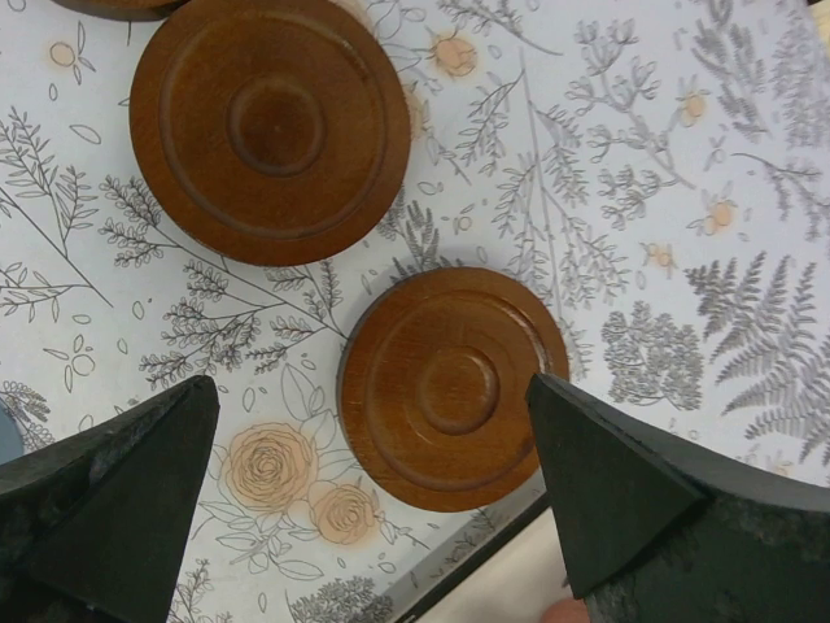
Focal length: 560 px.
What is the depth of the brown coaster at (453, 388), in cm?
24.8
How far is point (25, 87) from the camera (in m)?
0.204
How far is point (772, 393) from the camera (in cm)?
31.2
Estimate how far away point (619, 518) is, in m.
0.095
